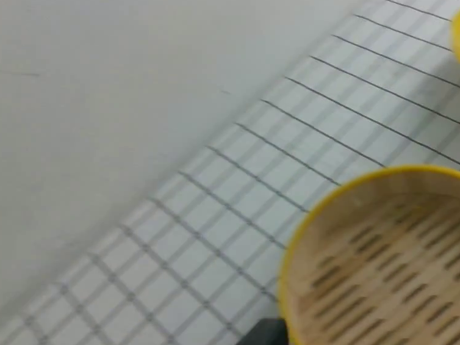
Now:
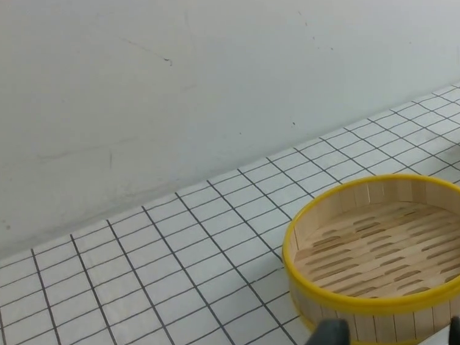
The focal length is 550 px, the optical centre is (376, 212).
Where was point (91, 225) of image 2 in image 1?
[39, 295]
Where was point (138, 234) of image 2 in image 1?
[97, 299]
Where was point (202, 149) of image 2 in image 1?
[137, 167]
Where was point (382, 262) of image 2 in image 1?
[398, 297]
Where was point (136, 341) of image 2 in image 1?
out of view
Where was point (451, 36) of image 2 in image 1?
out of view
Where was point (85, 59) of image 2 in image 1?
out of view
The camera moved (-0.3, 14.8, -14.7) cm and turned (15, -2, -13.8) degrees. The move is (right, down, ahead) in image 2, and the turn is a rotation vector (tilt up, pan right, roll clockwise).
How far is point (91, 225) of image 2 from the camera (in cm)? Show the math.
In image 1: (39, 295)
Lens distortion: small
Corrected for the turn = (39, 295) rotated by (-15, 2, 13.8) degrees = (19, 360)
Parallax in y = 360 - 225 = 135 px
Pixels from centre = 360 - 212 = 148 px
Depth = (focal length · move down - pixels from centre · move ahead) / parallax = (550 · 14.8 - 148 · (-14.7)) / 135 = (8140 - (-2175.6)) / 135 = 10315.6 / 135 = 76.4 cm
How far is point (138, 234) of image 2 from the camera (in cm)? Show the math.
In image 1: (97, 299)
Lens distortion: small
Corrected for the turn = (97, 299) rotated by (-15, 2, 13.8) degrees = (73, 379)
Parallax in y = 379 - 234 = 145 px
Pixels from centre = 379 - 212 = 167 px
Depth = (focal length · move down - pixels from centre · move ahead) / parallax = (550 · 14.8 - 167 · (-14.7)) / 145 = (8140 - (-2454.9)) / 145 = 10594.9 / 145 = 73.1 cm
